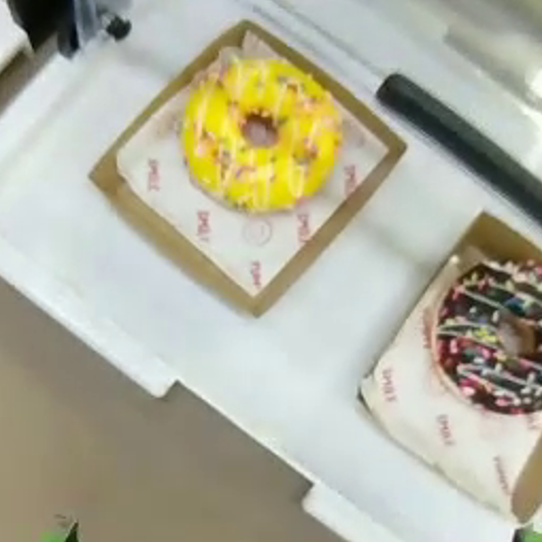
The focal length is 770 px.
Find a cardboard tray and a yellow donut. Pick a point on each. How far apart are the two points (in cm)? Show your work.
Cardboard tray: at (156, 228), depth: about 44.7 cm
Yellow donut: at (260, 126), depth: about 45.8 cm
Difference in the image plane: about 8.9 cm
Depth difference = 45.8 - 44.7 = 1.1 cm
Straight-line distance = sqrt(difference in the image plane^2 + depth difference^2) = sqrt(8.9^2 + 1.1^2) = 9.0 cm
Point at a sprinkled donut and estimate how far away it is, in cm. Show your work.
Position in the image: (504, 330)
Edge pixels: (509, 262), (509, 413)
Apparent size = 413 - 262 = 151 px
Actual size: about 8.8 cm
Distance = focal length * actual size / apparent size = 770 * 8.8 / 151 = 44.9 cm
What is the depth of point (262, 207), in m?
0.440
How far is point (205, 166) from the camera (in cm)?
43.4
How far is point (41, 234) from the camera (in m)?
0.443
